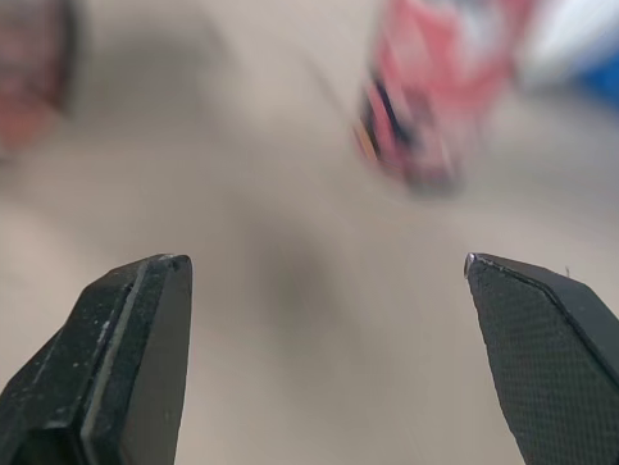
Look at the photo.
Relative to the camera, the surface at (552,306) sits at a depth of 3.0 in.
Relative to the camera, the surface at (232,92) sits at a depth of 11.7 in.
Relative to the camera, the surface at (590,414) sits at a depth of 2.6 in.
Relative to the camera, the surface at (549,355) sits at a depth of 3.0 in.
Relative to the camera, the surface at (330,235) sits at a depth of 9.3 in.
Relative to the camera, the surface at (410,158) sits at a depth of 10.4 in.
